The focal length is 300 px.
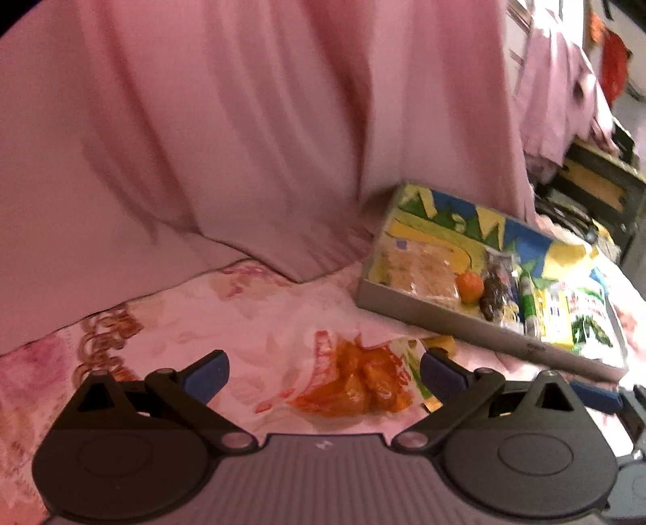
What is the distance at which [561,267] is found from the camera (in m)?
0.378

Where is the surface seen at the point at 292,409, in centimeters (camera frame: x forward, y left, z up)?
(17.5, 2.0, -8.1)

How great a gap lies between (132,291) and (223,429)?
0.210m

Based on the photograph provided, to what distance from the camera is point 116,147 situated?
0.770ft

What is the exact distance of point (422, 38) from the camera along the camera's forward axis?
29.3 cm

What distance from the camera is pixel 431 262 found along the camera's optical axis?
12.52 inches

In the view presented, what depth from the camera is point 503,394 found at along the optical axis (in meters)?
0.079

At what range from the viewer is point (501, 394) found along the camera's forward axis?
0.079 meters

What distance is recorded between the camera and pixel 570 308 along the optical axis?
0.884 feet

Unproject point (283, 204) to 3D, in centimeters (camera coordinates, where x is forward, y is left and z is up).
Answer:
(36.8, 5.3, 9.5)

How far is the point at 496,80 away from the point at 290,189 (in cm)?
32.6

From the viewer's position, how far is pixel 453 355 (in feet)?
0.763

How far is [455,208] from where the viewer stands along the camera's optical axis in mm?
431

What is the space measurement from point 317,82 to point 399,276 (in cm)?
24.8

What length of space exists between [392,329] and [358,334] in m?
0.035

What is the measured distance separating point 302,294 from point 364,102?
0.237 meters

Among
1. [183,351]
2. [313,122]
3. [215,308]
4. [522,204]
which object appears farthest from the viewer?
[522,204]

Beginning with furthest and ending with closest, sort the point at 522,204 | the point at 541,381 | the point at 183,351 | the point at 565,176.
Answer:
the point at 565,176, the point at 522,204, the point at 183,351, the point at 541,381

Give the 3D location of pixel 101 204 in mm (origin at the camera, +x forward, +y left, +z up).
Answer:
(250, 242, 82)

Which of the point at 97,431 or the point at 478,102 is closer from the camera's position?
the point at 97,431

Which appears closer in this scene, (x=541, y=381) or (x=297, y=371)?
(x=541, y=381)

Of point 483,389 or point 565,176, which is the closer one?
point 483,389

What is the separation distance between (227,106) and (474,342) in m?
0.338
